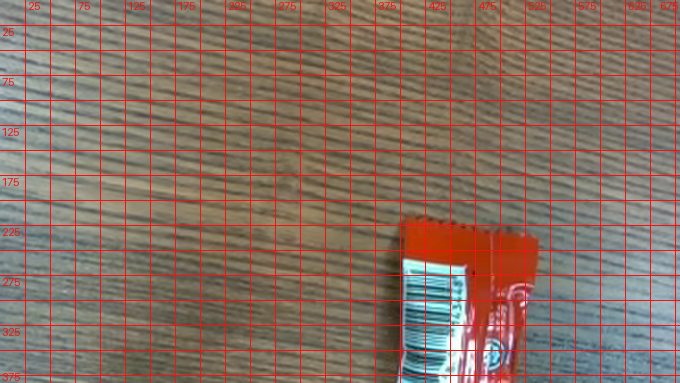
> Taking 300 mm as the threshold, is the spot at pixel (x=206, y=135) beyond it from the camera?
nope
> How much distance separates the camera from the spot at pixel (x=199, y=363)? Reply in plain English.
The z-distance from the camera to the spot at pixel (x=199, y=363) is 138 mm.
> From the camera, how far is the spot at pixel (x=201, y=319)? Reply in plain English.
Looking through the camera, the spot at pixel (x=201, y=319) is about 138 mm away.
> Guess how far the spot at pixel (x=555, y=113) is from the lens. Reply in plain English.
The depth of the spot at pixel (x=555, y=113) is 157 mm.
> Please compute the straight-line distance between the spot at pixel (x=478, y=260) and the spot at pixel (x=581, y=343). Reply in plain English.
The estimated distance from the spot at pixel (x=581, y=343) to the spot at pixel (x=478, y=260) is 39 mm.
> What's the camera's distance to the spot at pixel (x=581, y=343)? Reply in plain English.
The camera depth at the spot at pixel (x=581, y=343) is 160 mm.
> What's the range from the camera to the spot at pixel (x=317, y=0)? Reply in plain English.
In camera coordinates, the spot at pixel (x=317, y=0) has a depth of 144 mm.
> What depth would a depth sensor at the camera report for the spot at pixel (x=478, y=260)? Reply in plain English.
The distance from the camera to the spot at pixel (x=478, y=260) comes out to 148 mm.
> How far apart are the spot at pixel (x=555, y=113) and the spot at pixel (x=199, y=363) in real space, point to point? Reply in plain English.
The distance from the spot at pixel (x=555, y=113) to the spot at pixel (x=199, y=363) is 109 mm.
